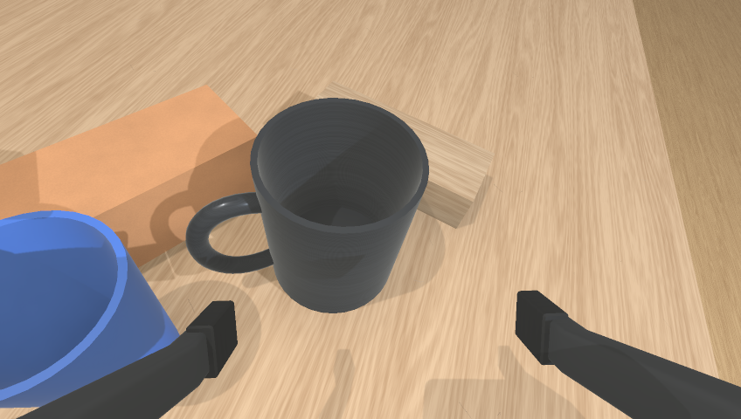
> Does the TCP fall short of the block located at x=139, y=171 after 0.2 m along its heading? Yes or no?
No.
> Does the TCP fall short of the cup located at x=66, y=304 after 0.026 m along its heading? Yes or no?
Yes.
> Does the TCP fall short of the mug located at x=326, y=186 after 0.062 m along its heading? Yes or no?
Yes.
